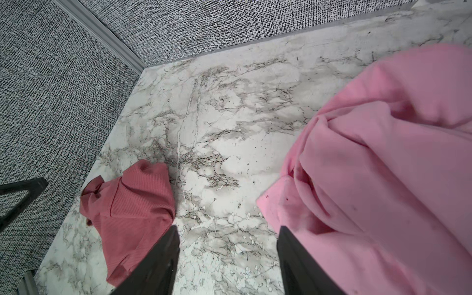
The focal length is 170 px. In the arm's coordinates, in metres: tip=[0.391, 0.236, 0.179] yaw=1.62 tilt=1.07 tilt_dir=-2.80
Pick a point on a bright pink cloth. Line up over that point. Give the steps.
Bright pink cloth: pixel (369, 196)
Spot straight below the gripper: (285, 240)
Error right in the image ≈ 0.086 m
Error up in the image ≈ 0.025 m
Image right, in the arm's axes = (cos(yaw), sin(yaw)) = (cos(1.62), sin(1.62)) = (-0.049, 0.999)
Image up, in the arm's axes = (-sin(yaw), cos(yaw)) = (-0.999, -0.049)
Move = error right × image right + error up × image up = 0.086 × (-0.049, 0.999) + 0.025 × (-0.999, -0.049) = (-0.029, 0.085) m
Goal = tip + move = (0.391, 0.236) + (-0.029, 0.085) = (0.362, 0.321) m
Length of the move = √((-0.029)² + 0.085²) = 0.090 m
Lined up before moving (within 0.02 m)? 0.090 ≥ 0.02, so no
